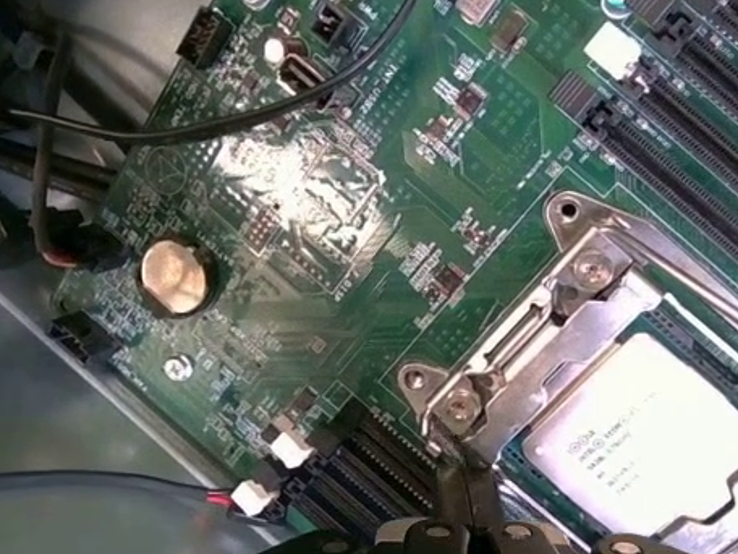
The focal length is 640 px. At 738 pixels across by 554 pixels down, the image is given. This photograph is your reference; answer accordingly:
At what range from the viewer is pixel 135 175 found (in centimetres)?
17.8

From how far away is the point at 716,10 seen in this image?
120mm

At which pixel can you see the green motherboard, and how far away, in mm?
[348, 182], 159 mm

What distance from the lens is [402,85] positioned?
0.149m

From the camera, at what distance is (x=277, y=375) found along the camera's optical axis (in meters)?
0.177

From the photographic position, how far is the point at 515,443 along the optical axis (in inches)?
6.05

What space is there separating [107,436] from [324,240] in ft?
0.268

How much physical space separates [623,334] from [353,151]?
76 mm

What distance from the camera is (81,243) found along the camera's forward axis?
0.170 m

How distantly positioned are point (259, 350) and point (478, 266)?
0.215 feet

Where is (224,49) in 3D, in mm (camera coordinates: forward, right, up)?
(162, -35, 55)

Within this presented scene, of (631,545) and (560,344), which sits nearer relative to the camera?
(631,545)

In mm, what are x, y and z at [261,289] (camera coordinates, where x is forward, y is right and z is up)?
(173, -28, -3)

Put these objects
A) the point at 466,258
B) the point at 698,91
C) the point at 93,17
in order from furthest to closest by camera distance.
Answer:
the point at 93,17
the point at 466,258
the point at 698,91

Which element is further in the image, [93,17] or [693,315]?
[93,17]

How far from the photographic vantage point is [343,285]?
0.165 metres

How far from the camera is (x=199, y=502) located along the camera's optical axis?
177 millimetres

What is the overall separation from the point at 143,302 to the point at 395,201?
76 millimetres
